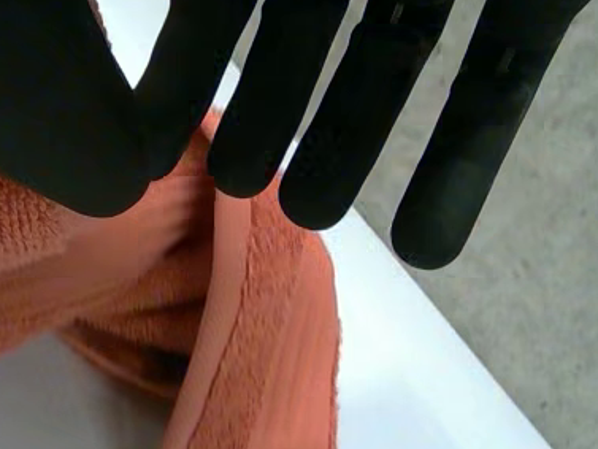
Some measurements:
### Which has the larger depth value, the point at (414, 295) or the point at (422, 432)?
the point at (414, 295)

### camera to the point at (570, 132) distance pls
~53.9 cm

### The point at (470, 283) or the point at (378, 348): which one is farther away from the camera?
the point at (470, 283)

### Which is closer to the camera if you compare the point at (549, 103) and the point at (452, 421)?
the point at (452, 421)

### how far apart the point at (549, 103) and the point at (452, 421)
~27.4 cm

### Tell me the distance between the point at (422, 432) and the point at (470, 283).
~19.3 cm

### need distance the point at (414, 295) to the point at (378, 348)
~12.5 cm

